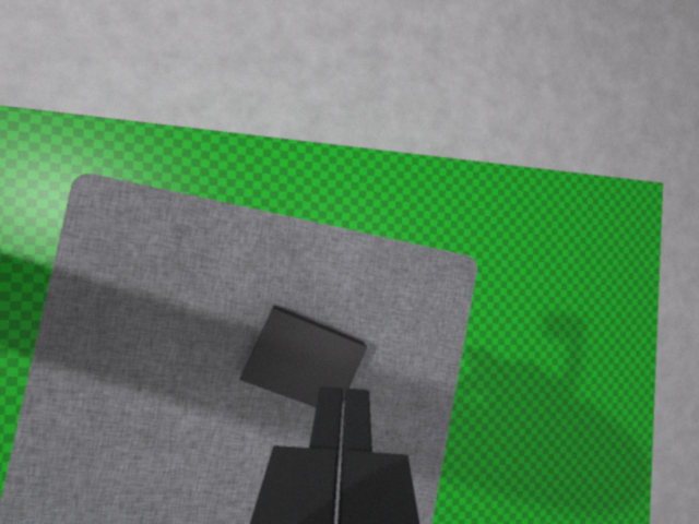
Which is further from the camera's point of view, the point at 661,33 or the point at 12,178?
the point at 661,33

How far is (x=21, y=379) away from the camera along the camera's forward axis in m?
0.290

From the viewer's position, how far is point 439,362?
0.367 meters

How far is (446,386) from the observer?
36.9 centimetres

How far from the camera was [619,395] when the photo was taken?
1.376 feet

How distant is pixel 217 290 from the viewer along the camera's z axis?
1.052 feet

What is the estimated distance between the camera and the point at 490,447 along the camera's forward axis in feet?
1.257

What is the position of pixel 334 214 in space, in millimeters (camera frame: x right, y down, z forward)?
(-17, -55, 345)

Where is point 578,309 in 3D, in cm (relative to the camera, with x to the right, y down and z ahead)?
(31.4, 6.5, 40.6)

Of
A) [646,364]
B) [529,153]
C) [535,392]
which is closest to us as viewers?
[535,392]

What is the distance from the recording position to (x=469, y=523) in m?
0.378

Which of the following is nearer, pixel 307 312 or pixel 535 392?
pixel 307 312

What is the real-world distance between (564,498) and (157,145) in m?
0.670

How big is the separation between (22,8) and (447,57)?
1.255 meters

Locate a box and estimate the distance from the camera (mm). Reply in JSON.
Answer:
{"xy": [301, 357], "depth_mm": 314}

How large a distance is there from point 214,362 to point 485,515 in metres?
0.393

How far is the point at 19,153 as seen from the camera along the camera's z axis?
11.38 inches

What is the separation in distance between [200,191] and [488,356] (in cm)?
39.8
